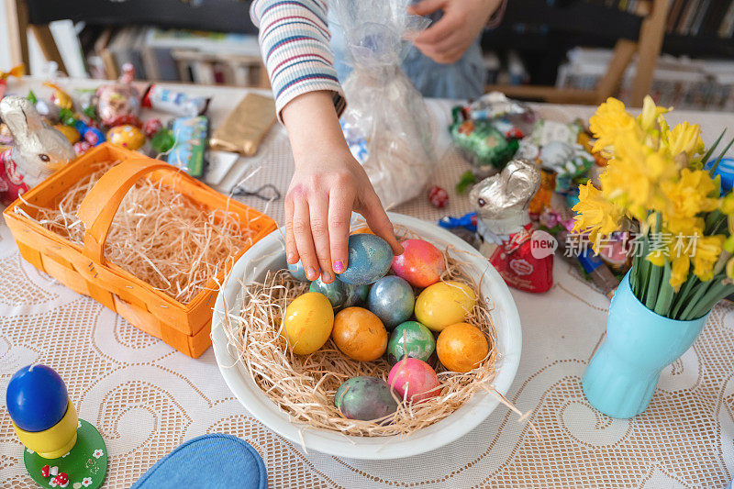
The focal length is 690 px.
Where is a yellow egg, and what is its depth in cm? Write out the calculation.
Location: (308, 323)
Edges: (297, 354), (318, 293)
Apparent size = sqrt((318 - 297)^2 + (354 - 293)^2) = 65 px
Physical size ≈ 6.1 cm
Distance from the camera = focal length * physical size / apparent size = 690 * 6.1 / 65 = 64.8 cm
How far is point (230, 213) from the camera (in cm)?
76.5
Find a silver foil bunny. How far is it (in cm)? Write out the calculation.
Location: (514, 227)
Edges: (500, 172), (529, 291)
Apparent size = sqrt((529 - 500)^2 + (291 - 172)^2) = 122 px
Physical size ≈ 13.5 cm
Distance from the camera = focal length * physical size / apparent size = 690 * 13.5 / 122 = 76.4 cm
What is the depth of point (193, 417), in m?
0.65
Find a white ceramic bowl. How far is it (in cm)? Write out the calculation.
Location: (369, 445)
Edges: (215, 351), (517, 360)
Apparent size = sqrt((517 - 215)^2 + (360 - 351)^2) = 302 px
Physical size ≈ 26.6 cm
Distance from the camera = focal length * physical size / apparent size = 690 * 26.6 / 302 = 60.8 cm
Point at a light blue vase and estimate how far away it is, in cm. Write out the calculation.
Location: (635, 354)
Edges: (602, 411), (657, 316)
Apparent size = sqrt((657 - 602)^2 + (411 - 316)^2) = 110 px
Physical size ≈ 9.8 cm
Distance from the camera = focal length * physical size / apparent size = 690 * 9.8 / 110 = 61.5 cm
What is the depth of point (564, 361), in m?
0.72
